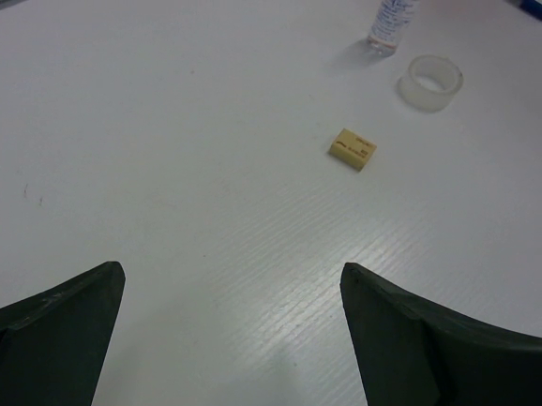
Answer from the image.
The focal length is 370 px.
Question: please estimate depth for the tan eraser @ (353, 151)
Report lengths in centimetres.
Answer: Depth: 29.8 centimetres.

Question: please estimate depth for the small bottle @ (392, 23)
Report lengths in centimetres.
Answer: Its depth is about 33.2 centimetres.

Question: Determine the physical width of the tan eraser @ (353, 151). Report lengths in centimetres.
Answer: About 3.2 centimetres across.

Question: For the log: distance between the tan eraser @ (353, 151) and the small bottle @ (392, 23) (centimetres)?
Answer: Just about 13.8 centimetres.

